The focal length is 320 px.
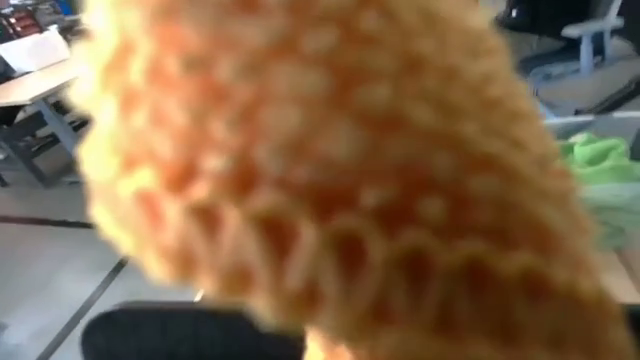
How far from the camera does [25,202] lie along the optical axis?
8.768ft

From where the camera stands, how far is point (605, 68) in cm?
267.1

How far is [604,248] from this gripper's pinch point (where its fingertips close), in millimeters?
590

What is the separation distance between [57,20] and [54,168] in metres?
1.306

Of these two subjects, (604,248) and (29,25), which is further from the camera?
(29,25)

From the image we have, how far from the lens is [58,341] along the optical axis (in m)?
1.565

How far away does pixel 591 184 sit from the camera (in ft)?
1.432

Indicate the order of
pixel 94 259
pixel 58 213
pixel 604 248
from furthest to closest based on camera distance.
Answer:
pixel 58 213
pixel 94 259
pixel 604 248

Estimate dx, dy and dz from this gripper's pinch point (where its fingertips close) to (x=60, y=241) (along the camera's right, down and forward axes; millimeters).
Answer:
(-1796, 382, 2076)

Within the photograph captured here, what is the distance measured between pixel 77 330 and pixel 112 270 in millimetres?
366

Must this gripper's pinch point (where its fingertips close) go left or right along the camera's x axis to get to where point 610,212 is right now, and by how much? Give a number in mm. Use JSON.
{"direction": "right", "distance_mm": 400}

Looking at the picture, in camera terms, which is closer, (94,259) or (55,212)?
(94,259)

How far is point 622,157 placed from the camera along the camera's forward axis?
1.541 feet

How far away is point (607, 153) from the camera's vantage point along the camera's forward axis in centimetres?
49.2

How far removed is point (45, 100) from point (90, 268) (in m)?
1.241

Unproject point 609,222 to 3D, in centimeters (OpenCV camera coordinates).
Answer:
(42.1, 5.8, 46.9)

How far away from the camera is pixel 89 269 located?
1.927m

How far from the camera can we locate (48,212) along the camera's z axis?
2.507 meters

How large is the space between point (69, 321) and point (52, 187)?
5.576ft

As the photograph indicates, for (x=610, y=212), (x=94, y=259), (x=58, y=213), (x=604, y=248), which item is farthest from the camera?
(x=58, y=213)

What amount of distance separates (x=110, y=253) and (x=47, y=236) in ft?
2.188

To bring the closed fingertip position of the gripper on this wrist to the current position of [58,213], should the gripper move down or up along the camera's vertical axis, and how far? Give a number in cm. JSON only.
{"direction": "down", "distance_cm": 21.8}

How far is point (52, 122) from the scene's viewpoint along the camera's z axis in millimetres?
2302

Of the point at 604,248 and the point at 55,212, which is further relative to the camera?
the point at 55,212

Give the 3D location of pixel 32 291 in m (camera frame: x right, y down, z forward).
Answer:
(-1.680, 0.631, 1.860)

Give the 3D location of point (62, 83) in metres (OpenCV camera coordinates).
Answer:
(-1.828, -0.699, 2.255)

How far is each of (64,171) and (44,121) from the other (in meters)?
0.451
